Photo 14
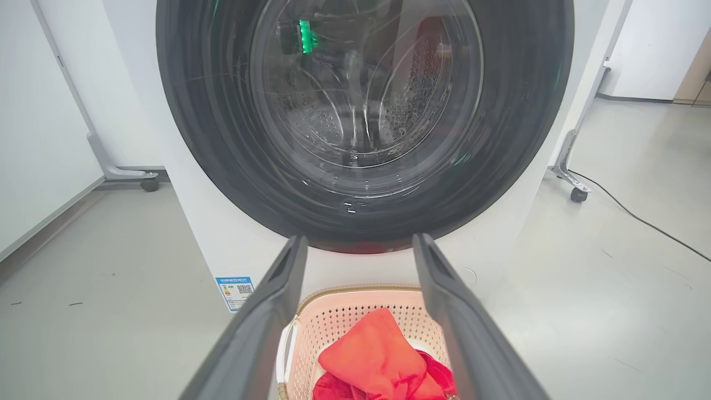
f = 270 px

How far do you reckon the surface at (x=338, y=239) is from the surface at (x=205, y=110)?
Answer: ~24.9 cm
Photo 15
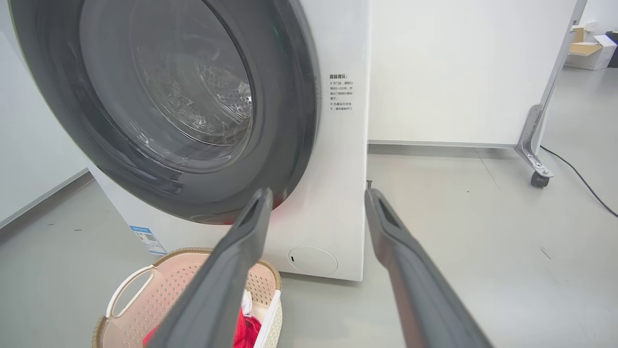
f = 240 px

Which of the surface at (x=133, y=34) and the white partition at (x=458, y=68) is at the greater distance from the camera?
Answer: It would be the white partition at (x=458, y=68).
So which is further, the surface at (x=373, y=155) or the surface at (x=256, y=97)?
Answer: That's the surface at (x=373, y=155).
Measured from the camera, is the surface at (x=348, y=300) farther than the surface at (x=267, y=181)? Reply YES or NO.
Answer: YES
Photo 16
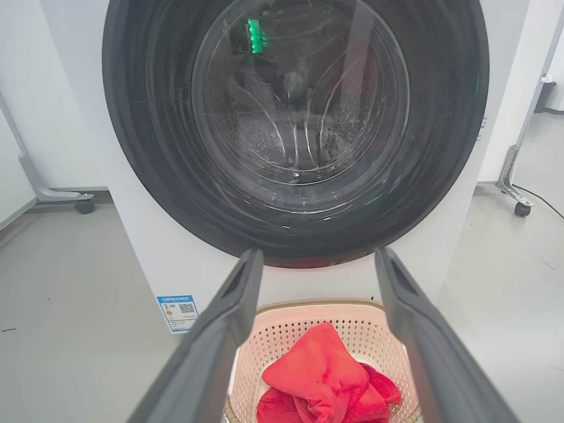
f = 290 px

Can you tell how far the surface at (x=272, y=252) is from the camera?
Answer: 45.1 cm from the camera.
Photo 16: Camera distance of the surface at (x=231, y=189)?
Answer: That's 43.1 cm.
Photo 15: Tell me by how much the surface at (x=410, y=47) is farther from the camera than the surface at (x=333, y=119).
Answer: Estimated 43.3 cm.
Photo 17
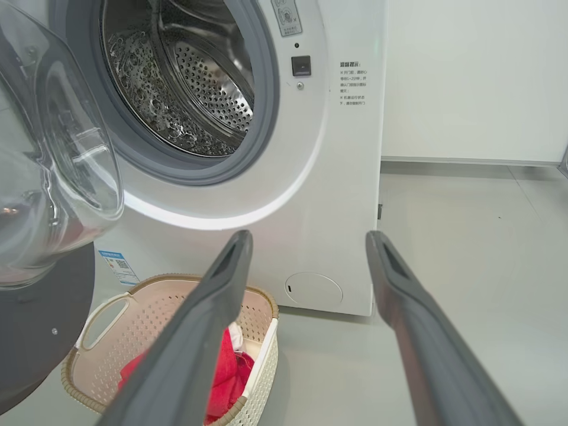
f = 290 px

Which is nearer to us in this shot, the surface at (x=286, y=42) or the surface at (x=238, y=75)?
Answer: That would be the surface at (x=286, y=42).
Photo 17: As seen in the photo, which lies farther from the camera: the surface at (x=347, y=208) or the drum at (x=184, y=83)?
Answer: The drum at (x=184, y=83) is further.
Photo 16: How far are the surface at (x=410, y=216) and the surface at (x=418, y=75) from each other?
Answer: About 19.6 cm.
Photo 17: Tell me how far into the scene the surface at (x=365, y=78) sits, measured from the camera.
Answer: Maybe 32.1 cm.
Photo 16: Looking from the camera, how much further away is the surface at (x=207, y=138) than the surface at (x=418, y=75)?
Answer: Depth difference is 6.5 cm.
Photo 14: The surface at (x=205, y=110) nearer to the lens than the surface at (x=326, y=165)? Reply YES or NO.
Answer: YES
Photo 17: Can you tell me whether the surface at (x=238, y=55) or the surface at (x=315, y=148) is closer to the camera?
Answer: Closer: the surface at (x=315, y=148)
